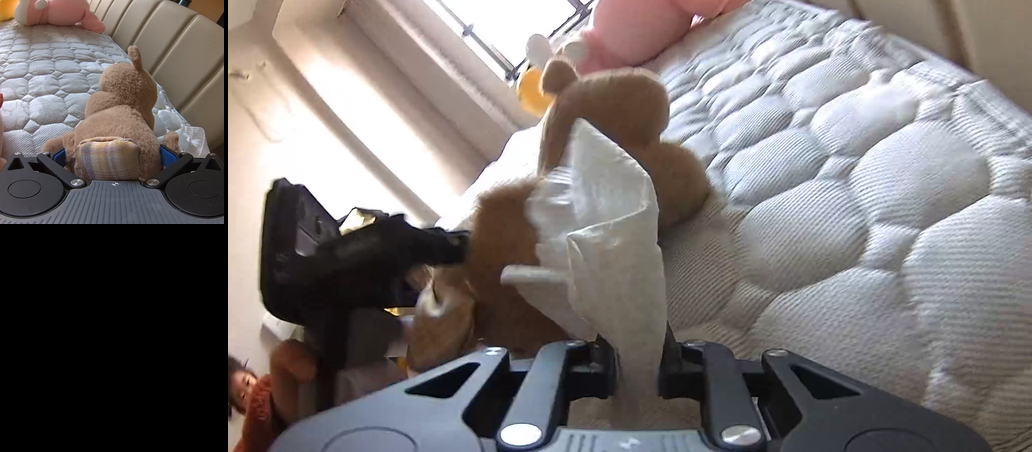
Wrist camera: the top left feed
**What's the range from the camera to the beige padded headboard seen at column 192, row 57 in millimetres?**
Maybe 345 mm.

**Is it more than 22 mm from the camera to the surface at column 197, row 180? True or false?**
True

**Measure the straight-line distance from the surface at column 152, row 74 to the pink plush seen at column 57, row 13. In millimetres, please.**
approx 540 mm

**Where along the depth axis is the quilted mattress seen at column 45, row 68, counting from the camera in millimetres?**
It's 278 mm away.

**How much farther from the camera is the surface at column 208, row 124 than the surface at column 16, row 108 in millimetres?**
About 145 mm further away.

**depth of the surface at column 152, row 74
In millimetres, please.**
That's 487 mm.

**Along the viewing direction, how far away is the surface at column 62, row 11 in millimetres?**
Estimated at 446 mm.

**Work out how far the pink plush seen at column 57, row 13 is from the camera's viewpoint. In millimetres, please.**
That's 446 mm.

